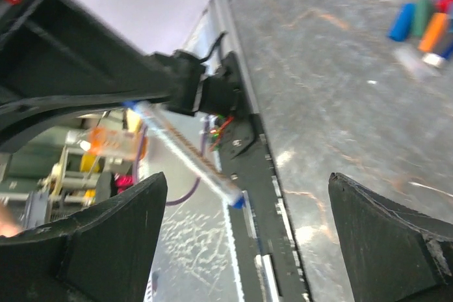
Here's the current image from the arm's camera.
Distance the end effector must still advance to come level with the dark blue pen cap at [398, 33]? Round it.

About 17 centimeters.

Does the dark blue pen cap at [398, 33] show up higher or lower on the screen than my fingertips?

Higher.

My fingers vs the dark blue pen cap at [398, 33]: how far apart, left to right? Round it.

Right 14 centimeters.

